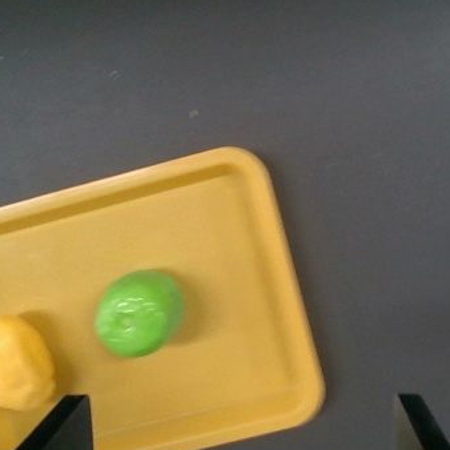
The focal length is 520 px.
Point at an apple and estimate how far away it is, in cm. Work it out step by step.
Pixel: (140, 313)
Edges: (106, 346), (173, 279)
Span in pixels = sqrt((173 - 106)**2 + (346 - 279)**2) = 95 px
Physical span ~ 8.0 cm
Distance from the camera = focal length * physical span / span in pixels = 520 * 8.0 / 95 = 43.8 cm
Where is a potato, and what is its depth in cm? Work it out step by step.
Pixel: (13, 364)
Edges: (6, 316), (21, 412)
Span in pixels = sqrt((21 - 6)**2 + (412 - 316)**2) = 97 px
Physical span ~ 8.4 cm
Distance from the camera = focal length * physical span / span in pixels = 520 * 8.4 / 97 = 45.0 cm
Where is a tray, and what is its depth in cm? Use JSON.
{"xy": [224, 237], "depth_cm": 47.4}
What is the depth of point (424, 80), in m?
0.463
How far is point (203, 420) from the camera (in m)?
0.485
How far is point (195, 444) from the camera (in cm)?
47.0
